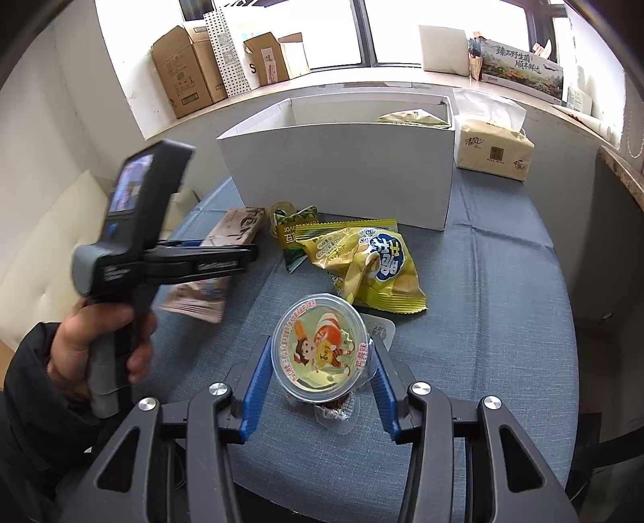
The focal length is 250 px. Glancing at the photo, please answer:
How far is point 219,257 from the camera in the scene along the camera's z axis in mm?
171

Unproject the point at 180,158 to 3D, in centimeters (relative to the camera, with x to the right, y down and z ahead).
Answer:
(-9.3, -8.2, 13.6)

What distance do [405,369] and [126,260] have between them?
0.515ft

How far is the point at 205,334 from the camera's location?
22.9 centimetres

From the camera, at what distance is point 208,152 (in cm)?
64.9

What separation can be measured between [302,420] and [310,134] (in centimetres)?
26.2

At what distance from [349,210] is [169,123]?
0.946m

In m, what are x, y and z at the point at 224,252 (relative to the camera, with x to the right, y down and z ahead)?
(-0.069, -0.019, 0.175)

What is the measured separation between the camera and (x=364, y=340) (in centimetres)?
9.4

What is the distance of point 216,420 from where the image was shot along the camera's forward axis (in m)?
0.064

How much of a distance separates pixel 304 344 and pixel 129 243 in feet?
0.388

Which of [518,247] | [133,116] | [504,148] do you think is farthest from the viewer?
[133,116]

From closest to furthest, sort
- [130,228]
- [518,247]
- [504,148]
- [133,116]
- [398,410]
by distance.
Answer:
[398,410], [130,228], [518,247], [504,148], [133,116]

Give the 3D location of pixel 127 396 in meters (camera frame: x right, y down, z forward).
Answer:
(-0.155, 0.096, 0.141)

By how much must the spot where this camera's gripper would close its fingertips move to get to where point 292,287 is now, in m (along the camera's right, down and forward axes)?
(-0.026, -0.028, 0.117)

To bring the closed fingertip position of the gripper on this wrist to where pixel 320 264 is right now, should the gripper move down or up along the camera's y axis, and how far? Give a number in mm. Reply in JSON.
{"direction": "up", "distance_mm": 48}

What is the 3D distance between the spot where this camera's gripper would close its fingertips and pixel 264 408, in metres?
0.092

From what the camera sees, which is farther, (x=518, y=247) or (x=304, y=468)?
(x=518, y=247)

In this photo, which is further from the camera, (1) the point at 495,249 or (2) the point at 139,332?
(1) the point at 495,249

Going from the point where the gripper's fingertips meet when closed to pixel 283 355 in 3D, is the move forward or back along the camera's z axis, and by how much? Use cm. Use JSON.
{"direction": "back", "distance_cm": 2.2}

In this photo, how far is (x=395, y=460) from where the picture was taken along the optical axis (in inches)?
5.21

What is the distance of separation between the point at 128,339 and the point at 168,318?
11.3 cm

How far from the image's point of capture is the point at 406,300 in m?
0.194

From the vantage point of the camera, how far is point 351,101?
34.2cm

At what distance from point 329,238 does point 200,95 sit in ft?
2.936

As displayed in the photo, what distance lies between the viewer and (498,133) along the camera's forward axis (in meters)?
0.258

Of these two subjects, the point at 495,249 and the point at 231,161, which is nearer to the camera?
the point at 495,249
